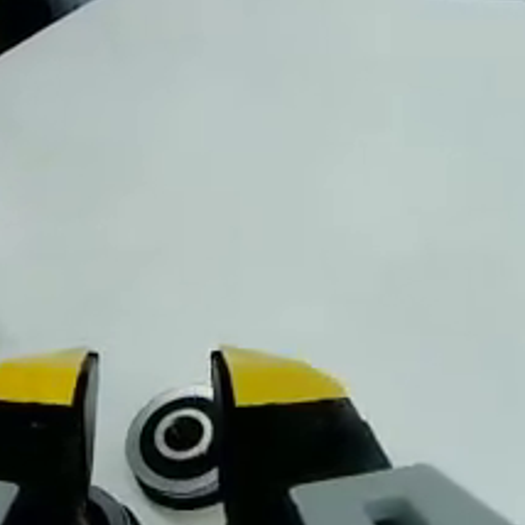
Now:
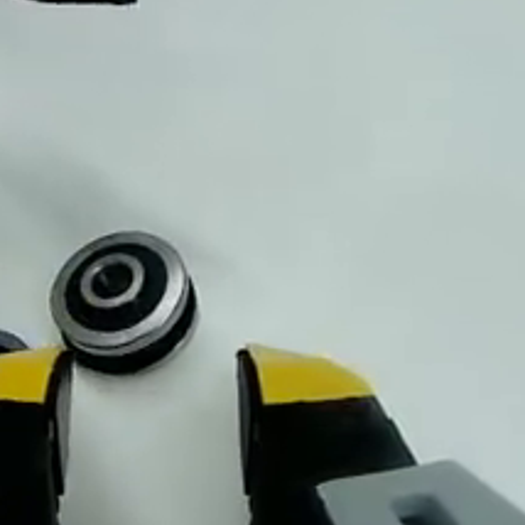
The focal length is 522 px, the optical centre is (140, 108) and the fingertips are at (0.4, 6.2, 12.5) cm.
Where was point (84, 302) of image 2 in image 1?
[157, 452]
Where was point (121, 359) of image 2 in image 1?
[193, 497]
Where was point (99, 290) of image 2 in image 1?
[171, 442]
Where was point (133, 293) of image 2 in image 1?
[202, 448]
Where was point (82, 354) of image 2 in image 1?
[155, 492]
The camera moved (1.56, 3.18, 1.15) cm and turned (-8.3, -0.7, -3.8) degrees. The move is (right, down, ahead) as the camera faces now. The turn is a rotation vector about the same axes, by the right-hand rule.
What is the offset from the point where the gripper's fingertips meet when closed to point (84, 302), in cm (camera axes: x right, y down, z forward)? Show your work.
In image 1: (157, 452)
Lens distortion: noticeable, but triangulation still works here
Without the rotation = (157, 452) rotated by (8.3, 0.7, 3.8) degrees = (143, 353)
Disparity in x = 143 - 84 = 59 px
Pixels from centre = 143 - 140 = 3 px
Depth = (focal length · move right - pixels from centre · move ahead) / disparity = (522 · 1.56 - 3 · 1.15) / 59 = (814.32 - 3.45) / 59 = 810.87 / 59 = 13.7 cm
Right of the camera ≈ -1.6 cm
Down from the camera ≈ 5.4 cm
From the fingertips = (right, down, depth) - fingertips = (-1.6, 5.4, 13.7) - (0.4, 6.2, 12.5) = (-2.0, -0.8, 1.2) cm
Is that point where the fingertips would close? maybe
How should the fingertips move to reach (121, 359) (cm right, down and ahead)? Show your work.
In image 1: (193, 497)
Lens distortion: too large to triangulate
Depth by eye ≈ 13.1 cm
Right of the camera ≈ -0.5 cm
Down from the camera ≈ 6.9 cm
From the fingertips = (right, down, depth) - fingertips = (-0.5, 6.9, 13.1) - (0.4, 6.2, 12.5) = (-0.9, 0.7, 0.6) cm
Is that point where the fingertips would close? maybe
